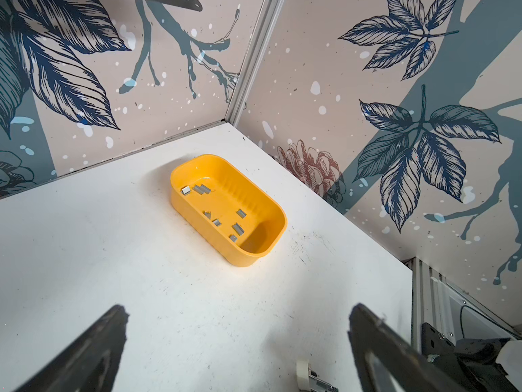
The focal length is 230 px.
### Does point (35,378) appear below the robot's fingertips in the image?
yes

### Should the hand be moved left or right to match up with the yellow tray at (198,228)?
left

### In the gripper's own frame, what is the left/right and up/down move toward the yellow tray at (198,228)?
left by 2.8 inches, down by 7.4 inches

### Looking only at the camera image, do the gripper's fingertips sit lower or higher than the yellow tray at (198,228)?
lower

